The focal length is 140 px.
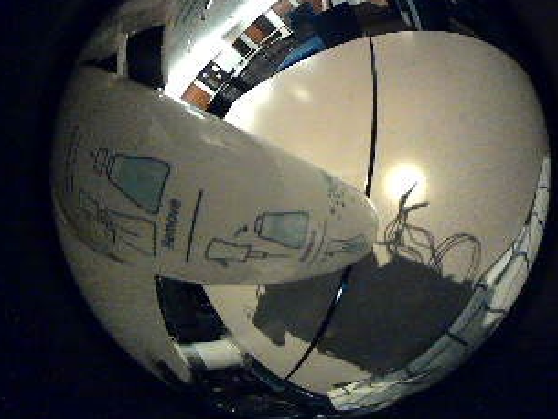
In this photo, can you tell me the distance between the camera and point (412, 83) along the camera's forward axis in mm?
88

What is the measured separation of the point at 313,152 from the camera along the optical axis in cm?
21.5

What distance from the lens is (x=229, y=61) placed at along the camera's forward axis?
8.563ft

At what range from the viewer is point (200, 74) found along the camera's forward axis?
267.2cm

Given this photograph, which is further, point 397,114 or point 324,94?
point 324,94

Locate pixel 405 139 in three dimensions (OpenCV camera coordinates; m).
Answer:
(0.160, -0.079, 0.112)

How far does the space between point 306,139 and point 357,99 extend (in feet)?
0.40

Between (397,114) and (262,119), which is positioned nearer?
(397,114)

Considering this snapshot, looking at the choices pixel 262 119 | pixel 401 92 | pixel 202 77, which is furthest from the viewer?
pixel 202 77

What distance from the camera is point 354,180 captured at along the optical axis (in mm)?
157

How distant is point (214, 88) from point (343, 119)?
17.750 ft

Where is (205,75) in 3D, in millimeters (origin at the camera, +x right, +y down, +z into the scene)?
(-2650, -3991, 2795)

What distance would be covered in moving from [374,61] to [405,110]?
0.19m

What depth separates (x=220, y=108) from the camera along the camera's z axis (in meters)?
1.68

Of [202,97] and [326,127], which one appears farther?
[202,97]

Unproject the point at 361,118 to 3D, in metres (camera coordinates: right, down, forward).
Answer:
(0.126, -0.136, 0.155)

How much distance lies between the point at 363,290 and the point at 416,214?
0.10 meters

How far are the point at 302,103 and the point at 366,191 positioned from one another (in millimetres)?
268

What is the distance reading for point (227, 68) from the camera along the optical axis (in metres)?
2.82

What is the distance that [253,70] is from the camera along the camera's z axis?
7.373ft

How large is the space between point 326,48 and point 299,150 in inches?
62.91

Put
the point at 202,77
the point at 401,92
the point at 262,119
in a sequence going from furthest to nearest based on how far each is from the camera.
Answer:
the point at 202,77 > the point at 262,119 > the point at 401,92

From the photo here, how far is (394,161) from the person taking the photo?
0.406 feet
